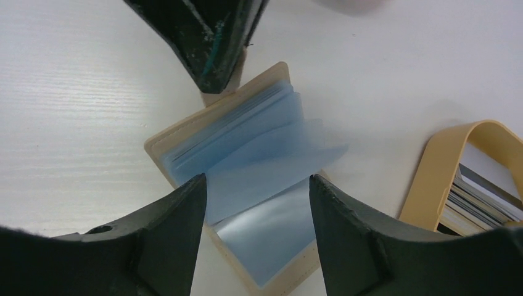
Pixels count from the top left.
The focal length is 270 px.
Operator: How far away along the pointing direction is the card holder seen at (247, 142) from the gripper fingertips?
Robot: about 2.5 cm
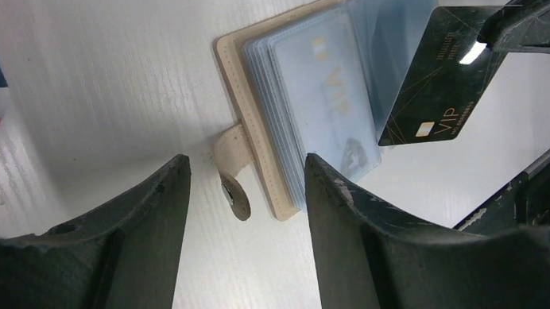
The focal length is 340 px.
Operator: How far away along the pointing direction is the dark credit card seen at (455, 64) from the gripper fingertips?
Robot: about 4.9 cm
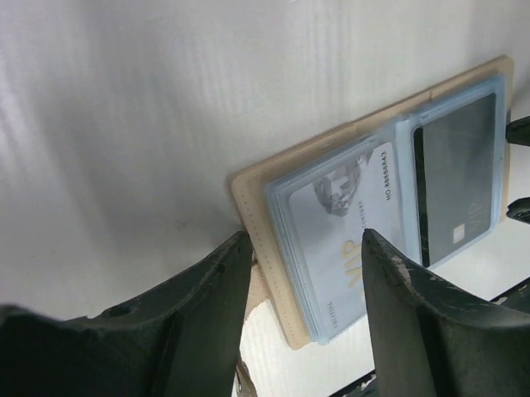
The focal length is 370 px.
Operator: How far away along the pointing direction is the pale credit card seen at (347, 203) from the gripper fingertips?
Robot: about 1.8 cm
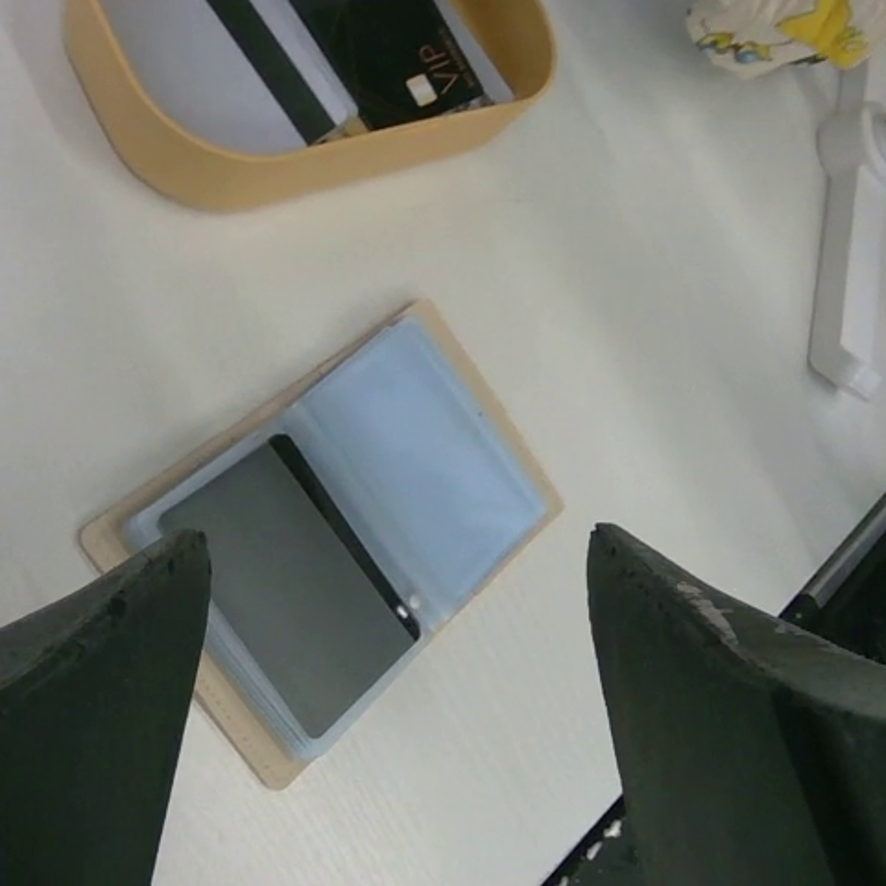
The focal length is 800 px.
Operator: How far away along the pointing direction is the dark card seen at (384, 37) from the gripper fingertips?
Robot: about 22.8 cm
